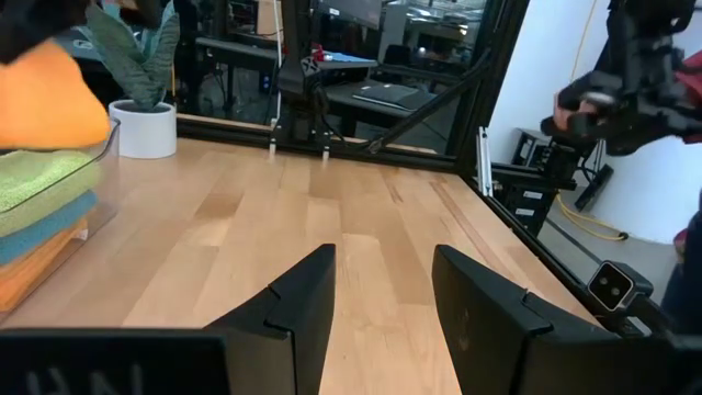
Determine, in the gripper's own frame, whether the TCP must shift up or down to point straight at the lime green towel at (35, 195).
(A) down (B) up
(A)

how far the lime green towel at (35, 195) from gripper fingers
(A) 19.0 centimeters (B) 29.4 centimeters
(B)

